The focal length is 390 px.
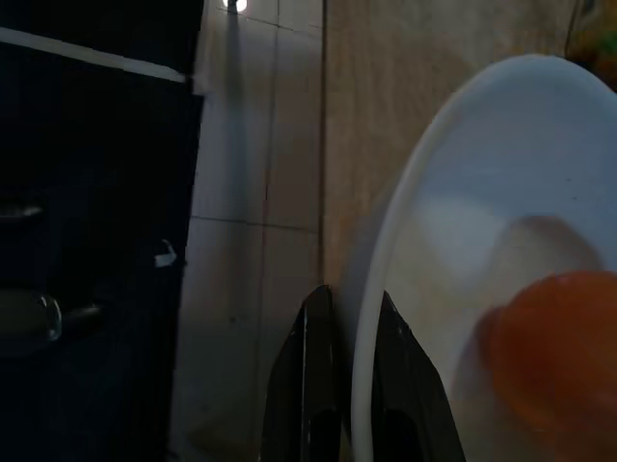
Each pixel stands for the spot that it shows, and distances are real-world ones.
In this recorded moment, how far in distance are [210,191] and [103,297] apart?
32.0cm

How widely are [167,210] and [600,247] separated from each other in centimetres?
86.1

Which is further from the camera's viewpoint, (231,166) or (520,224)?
(231,166)

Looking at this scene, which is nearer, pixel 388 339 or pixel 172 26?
pixel 388 339

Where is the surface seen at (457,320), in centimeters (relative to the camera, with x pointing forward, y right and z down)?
(13.1, 5.0, 3.2)

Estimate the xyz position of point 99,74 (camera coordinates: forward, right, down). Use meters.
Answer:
(0.898, -0.483, -0.352)

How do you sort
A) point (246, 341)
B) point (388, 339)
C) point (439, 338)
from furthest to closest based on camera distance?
point (246, 341) → point (439, 338) → point (388, 339)

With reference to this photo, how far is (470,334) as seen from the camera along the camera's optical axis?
0.455ft

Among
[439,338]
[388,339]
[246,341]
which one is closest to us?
[388,339]

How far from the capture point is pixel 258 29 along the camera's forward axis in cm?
99.7

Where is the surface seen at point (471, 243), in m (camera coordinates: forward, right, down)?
(0.134, 0.056, 0.006)

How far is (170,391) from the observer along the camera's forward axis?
813mm

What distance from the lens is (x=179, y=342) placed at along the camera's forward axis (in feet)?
2.750

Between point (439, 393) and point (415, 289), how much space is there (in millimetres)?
56

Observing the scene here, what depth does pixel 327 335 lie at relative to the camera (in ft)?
0.257

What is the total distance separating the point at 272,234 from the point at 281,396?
2.892 feet

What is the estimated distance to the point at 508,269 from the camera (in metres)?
0.139

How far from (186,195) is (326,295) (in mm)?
875

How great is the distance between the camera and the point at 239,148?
942 millimetres

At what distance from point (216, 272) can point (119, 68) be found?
529 mm

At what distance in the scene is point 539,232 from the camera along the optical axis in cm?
14.3

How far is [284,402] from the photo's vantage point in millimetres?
68

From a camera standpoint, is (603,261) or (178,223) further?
(178,223)
